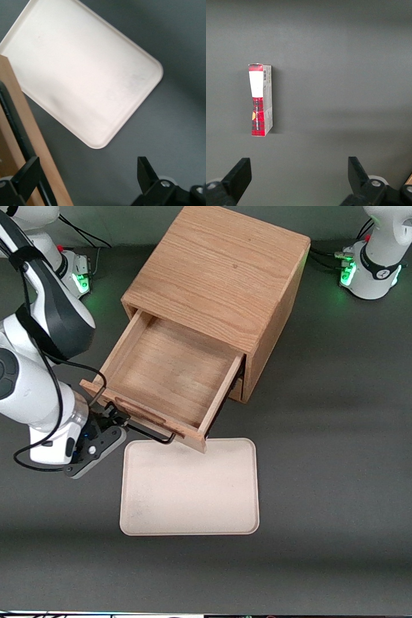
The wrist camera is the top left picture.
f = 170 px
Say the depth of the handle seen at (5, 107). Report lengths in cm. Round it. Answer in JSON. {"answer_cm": 18}
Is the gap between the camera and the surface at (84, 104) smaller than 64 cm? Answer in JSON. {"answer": true}
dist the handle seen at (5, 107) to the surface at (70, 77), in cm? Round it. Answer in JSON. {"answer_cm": 26}
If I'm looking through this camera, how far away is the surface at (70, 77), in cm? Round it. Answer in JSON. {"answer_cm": 42}
